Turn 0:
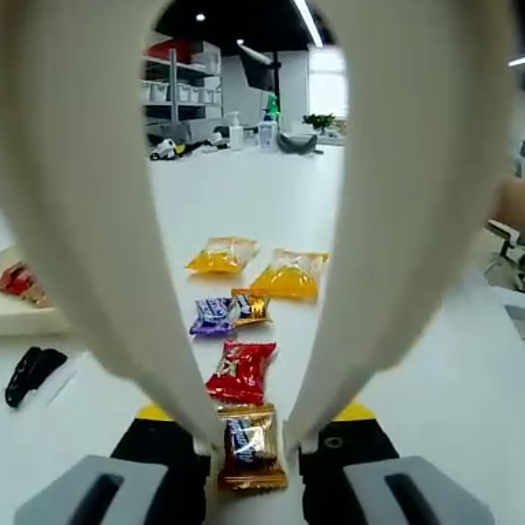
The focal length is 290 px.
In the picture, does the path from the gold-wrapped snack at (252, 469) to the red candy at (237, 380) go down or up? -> Up.
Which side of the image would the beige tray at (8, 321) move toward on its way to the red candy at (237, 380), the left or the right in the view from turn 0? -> Right.
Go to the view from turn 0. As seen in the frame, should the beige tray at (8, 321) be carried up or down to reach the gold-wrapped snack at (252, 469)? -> Down.
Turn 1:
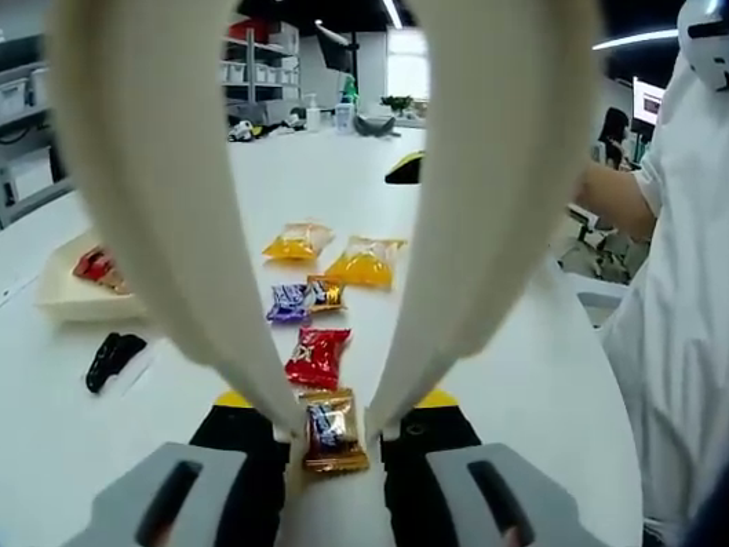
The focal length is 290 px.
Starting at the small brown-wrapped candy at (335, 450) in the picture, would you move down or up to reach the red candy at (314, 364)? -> Up.
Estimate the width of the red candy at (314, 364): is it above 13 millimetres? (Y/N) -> Y.
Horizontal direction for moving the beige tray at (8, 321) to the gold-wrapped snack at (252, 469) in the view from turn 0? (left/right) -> Right.
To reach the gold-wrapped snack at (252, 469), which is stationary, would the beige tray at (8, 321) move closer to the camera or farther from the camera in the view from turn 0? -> Closer.
